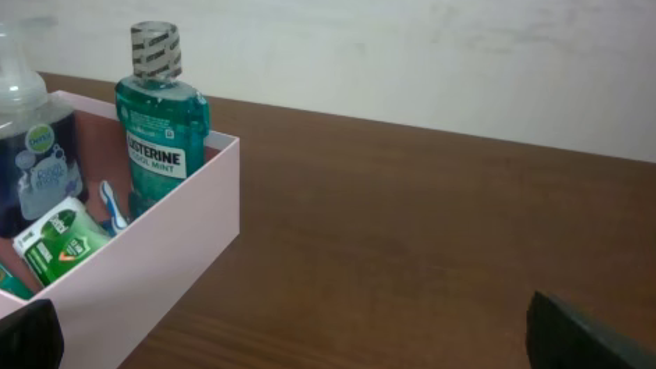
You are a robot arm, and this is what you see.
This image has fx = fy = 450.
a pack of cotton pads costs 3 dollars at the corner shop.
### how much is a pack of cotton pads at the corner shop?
it costs 3 dollars.

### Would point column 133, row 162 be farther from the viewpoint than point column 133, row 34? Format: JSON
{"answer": true}

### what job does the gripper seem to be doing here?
packing or unpacking toiletries

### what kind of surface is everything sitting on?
a dark brown wooden tabletop

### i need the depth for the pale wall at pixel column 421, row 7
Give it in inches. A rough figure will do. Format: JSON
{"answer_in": 21}

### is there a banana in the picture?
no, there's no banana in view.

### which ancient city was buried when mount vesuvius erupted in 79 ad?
pompeii was buried by that eruption.

